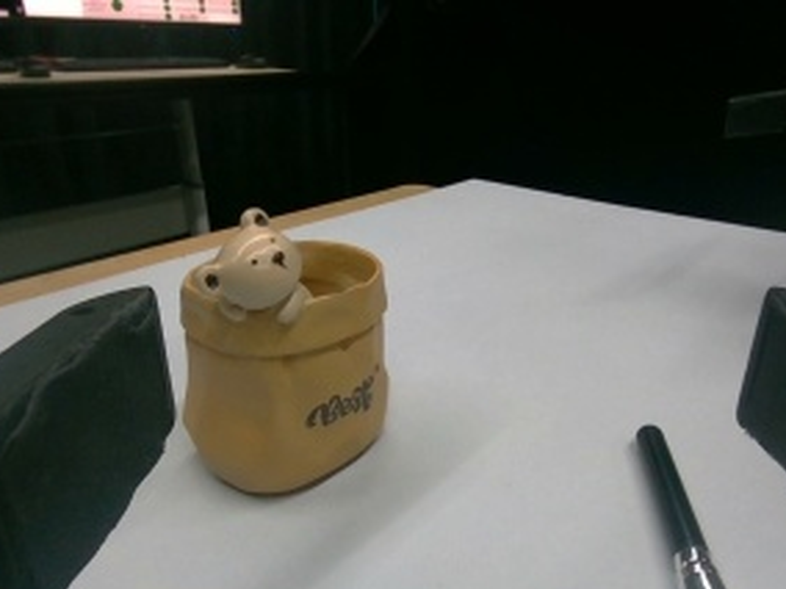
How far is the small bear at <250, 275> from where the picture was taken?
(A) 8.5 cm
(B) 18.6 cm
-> (B) 18.6 cm
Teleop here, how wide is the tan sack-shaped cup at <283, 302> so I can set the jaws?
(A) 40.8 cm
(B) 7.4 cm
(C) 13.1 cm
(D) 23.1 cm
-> (B) 7.4 cm
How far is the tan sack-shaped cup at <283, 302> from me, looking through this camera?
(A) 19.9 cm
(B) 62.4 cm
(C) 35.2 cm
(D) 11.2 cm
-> (A) 19.9 cm
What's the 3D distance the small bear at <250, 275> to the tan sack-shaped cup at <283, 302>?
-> 1.7 cm
